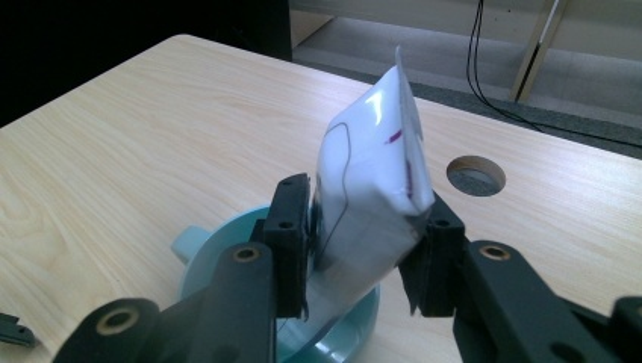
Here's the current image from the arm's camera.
Query: Which of these two is further from the camera: the mug at pixel 199,262, the packet at pixel 371,174? Reply in plain English.
Result: Comparing the packet at pixel 371,174 and the mug at pixel 199,262, the more distant object is the mug.
Query: Judging from the image, how far is the packet at pixel 371,174 from the mug at pixel 199,262? Reply in plain English.
Result: The mug at pixel 199,262 lies at a distance from the packet at pixel 371,174 of about 11.5 cm.
Query: Where along the depth axis is the spot at pixel 105,227, counting from the camera? Reply in plain English.
Result: Relative to the camera, the spot at pixel 105,227 sits at a depth of 30.5 cm.
